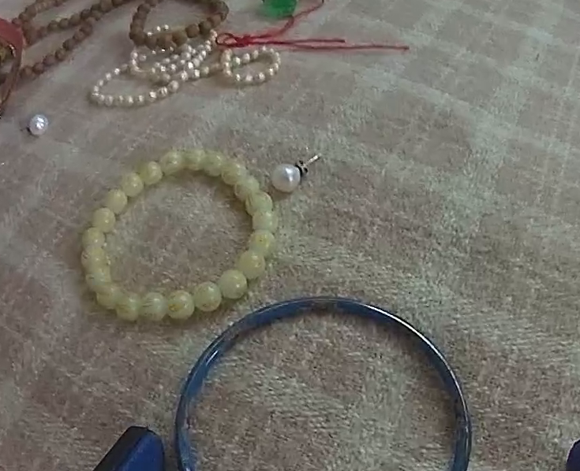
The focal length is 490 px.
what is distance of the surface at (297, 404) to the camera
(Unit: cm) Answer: About 11.2cm.
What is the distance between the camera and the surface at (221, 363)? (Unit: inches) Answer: About 4.7in.
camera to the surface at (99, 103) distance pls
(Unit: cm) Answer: About 18.6cm.
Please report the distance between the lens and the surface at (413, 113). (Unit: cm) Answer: About 16.5cm.
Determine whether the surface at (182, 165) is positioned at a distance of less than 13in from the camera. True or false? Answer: True.
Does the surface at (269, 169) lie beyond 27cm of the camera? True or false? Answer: False.
